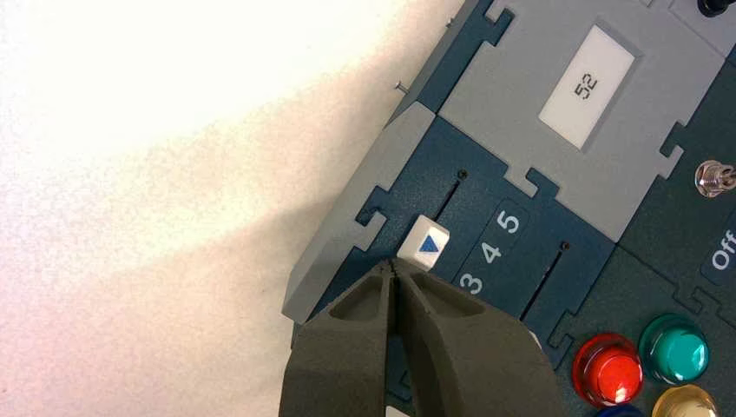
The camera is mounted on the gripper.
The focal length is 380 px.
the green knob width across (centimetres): 2.7
